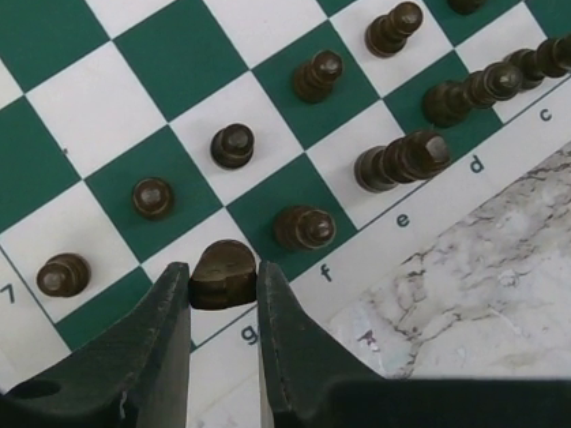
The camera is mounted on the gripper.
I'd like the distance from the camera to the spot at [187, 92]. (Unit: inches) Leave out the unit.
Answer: 8.5
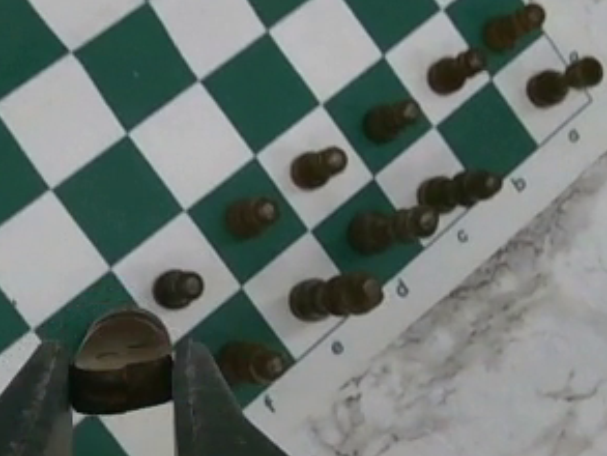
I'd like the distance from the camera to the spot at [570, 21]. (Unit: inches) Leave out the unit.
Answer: 16.9
